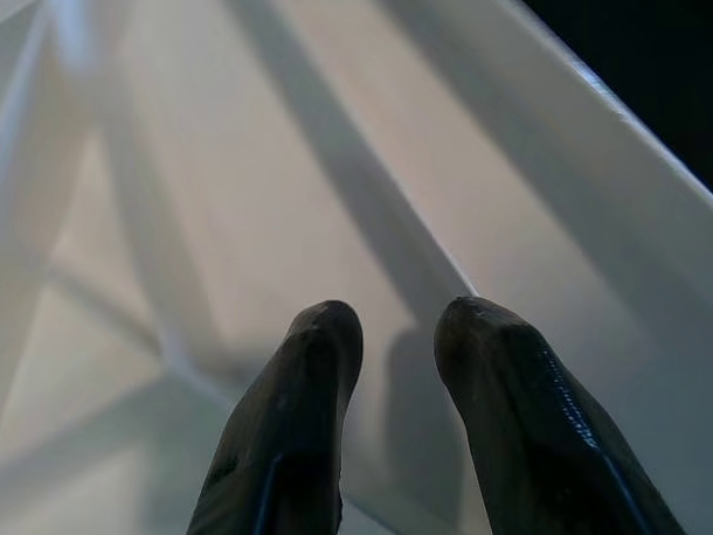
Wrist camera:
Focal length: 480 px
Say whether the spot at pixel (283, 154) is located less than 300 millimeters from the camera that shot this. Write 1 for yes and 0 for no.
1

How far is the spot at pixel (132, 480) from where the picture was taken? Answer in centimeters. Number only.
11.9

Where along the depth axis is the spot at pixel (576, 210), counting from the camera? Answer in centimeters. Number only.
12.2

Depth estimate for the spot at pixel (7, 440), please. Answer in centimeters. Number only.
12.8

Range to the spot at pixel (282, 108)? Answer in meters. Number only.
0.154

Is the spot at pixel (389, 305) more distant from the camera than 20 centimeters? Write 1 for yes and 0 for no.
0

